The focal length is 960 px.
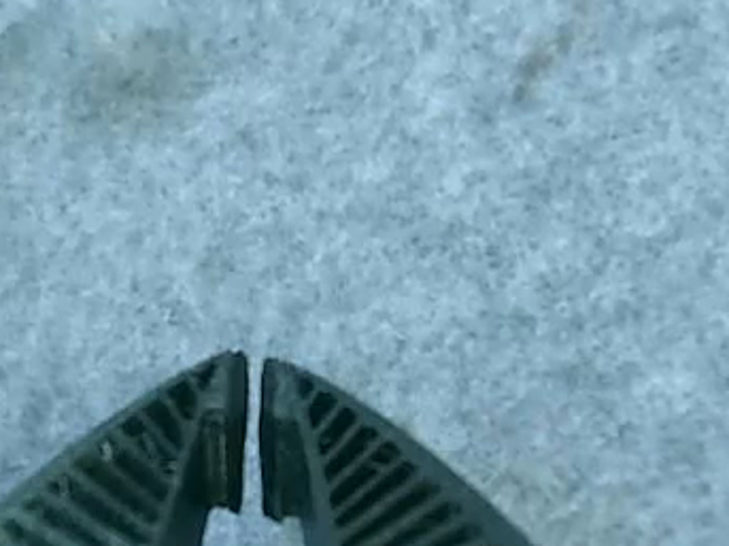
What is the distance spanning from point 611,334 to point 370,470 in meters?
0.049

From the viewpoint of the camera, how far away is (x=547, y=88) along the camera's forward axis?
0.141m

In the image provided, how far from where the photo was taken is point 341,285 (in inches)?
5.47

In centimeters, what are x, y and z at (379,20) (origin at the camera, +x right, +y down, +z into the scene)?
(0.2, -3.8, 14.2)

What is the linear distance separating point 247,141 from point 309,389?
4.1 centimetres

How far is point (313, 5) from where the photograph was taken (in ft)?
0.466

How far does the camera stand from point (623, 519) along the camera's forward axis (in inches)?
5.38

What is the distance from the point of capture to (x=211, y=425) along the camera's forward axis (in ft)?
0.357

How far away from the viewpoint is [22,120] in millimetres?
140

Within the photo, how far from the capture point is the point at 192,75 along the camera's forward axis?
14.1 centimetres

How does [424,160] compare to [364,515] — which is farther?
[424,160]

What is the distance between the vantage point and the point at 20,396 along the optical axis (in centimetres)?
13.8

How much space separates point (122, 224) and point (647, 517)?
8.5 cm

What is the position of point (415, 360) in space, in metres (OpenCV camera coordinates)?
(0.007, 0.012, 0.138)

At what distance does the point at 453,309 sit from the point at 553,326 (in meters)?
0.014

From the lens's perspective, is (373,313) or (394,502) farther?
(373,313)

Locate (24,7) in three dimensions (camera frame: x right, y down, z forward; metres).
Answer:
(-0.052, -0.040, 0.141)

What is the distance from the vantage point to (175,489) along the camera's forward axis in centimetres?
9.9

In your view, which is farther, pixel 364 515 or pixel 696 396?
pixel 696 396

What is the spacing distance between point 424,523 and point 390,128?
0.063m
